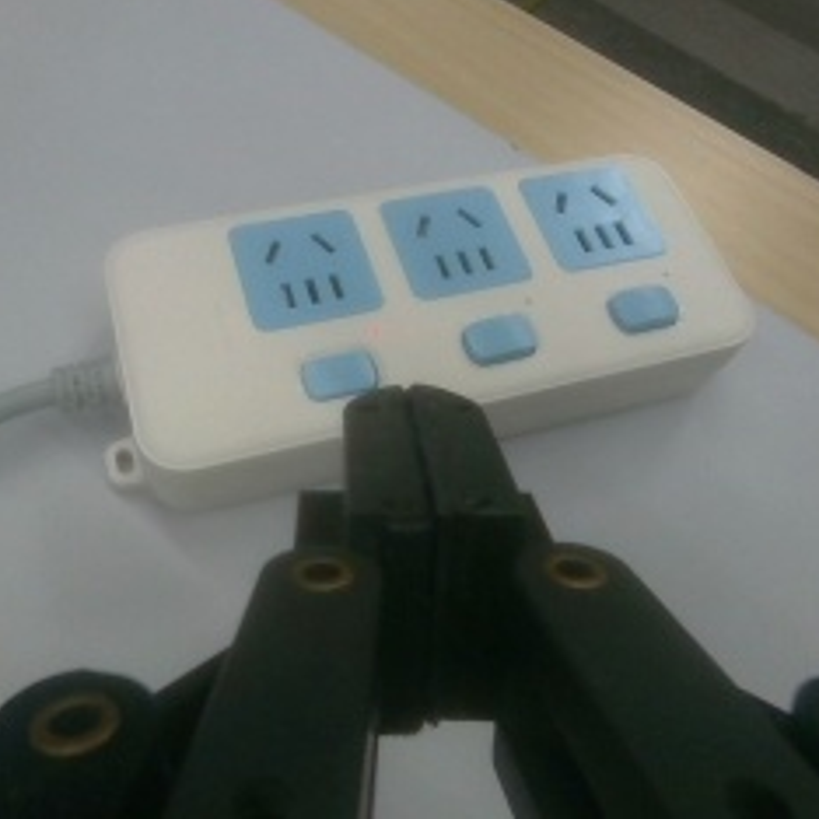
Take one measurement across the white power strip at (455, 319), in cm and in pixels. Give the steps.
Physical span ≈ 16.4 cm
Edge pixels: (125, 377), (724, 272)
Apparent span = √((724 − 125)² + (377 − 272)²) = 608 px
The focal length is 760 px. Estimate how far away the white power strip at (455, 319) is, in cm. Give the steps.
Distance from the camera = focal length × physical span ÷ apparent span = 760 × 16.4 ÷ 608 = 20.5 cm
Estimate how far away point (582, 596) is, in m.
0.068
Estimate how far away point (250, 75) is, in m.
0.276
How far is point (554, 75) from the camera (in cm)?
32.5
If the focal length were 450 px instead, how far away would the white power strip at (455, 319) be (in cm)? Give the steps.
Distance from the camera = focal length × physical span ÷ apparent span = 450 × 16.4 ÷ 608 = 12.1 cm
